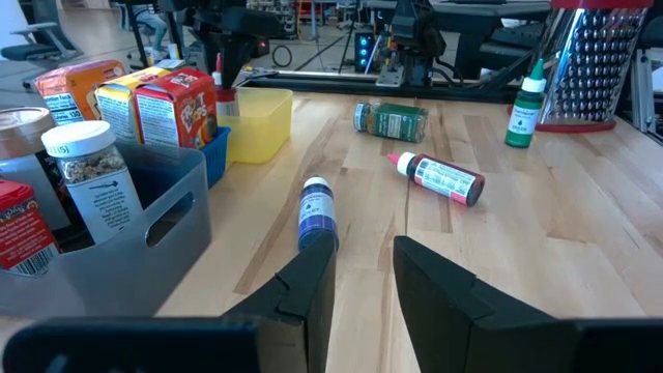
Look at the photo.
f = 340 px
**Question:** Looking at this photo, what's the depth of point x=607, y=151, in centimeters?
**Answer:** 51.7cm

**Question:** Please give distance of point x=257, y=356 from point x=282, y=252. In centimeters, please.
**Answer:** 29.4cm

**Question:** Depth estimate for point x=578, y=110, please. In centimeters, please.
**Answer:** 59.0cm

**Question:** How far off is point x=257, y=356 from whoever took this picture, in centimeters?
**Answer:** 3.5cm

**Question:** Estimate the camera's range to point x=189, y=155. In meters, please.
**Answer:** 0.307m

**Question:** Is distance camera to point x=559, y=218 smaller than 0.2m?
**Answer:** nope

